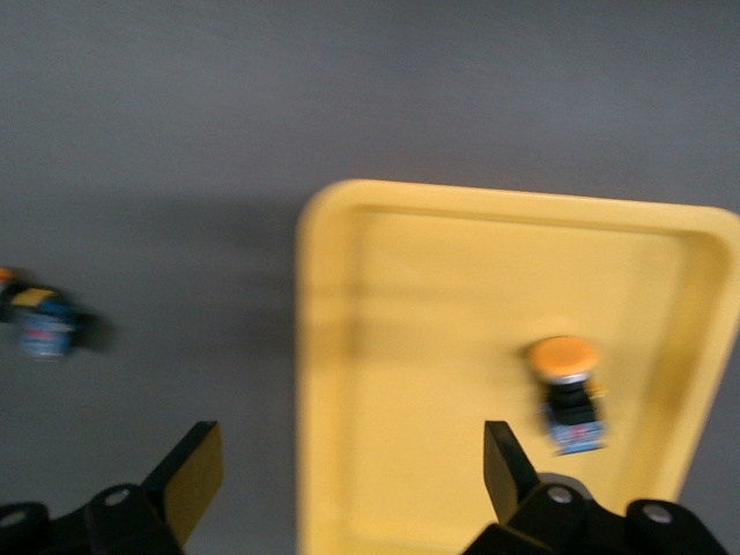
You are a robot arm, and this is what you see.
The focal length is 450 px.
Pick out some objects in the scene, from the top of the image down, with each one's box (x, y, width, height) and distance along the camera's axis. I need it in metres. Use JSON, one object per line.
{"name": "yellow plastic tray", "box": [298, 180, 442, 375], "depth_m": 0.309}
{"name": "small toy figure", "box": [0, 268, 81, 93], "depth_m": 0.318}
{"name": "small toy figure", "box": [527, 336, 78, 118], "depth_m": 0.283}

